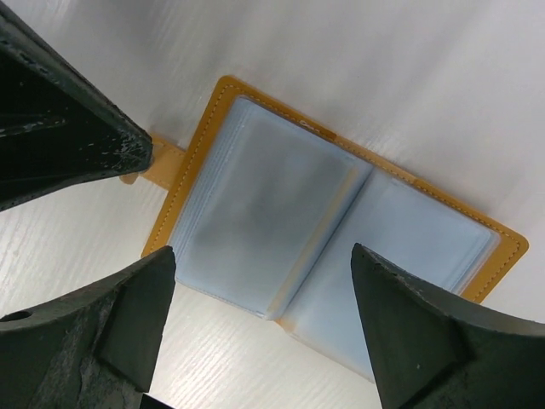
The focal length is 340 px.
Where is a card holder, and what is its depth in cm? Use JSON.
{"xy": [273, 198], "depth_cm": 15.5}
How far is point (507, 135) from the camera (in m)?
0.156
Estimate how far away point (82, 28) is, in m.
0.143
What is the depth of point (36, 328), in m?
0.062
